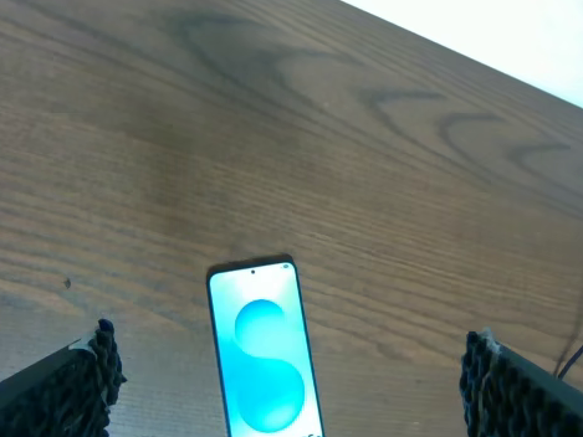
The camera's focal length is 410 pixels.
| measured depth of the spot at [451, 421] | 37.5 cm |
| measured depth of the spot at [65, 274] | 28.8 cm |
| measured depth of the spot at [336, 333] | 35.2 cm |
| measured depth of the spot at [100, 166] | 31.0 cm |
